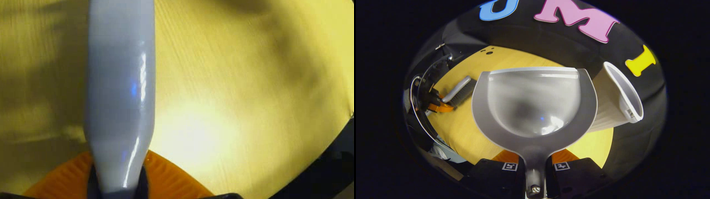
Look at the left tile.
I need to know: is the small grey broom at (120, 51) over 200 mm from the camera?
A) No B) Yes
-> A
I'm wondering how far the spot at pixel (105, 14) is from the small grey broom at (120, 51).
-> 22 mm
Give me the depth of the spot at pixel (193, 146).
A) 363 mm B) 257 mm C) 182 mm
-> C
Is it the case that the spot at pixel (71, 81) lies farther from the camera than the spot at pixel (279, 148)?
A) Yes B) No
-> B
Tell me the distance from the viewpoint to the spot at pixel (196, 112).
A) 183 mm B) 95 mm C) 25 mm D) 49 mm
-> A
Camera-to-spot at pixel (129, 139) range?
A) 47 mm B) 97 mm C) 22 mm
-> B
What's the distance from my viewpoint to the spot at pixel (105, 14)?
A) 30 mm B) 43 mm C) 61 mm D) 86 mm
-> D
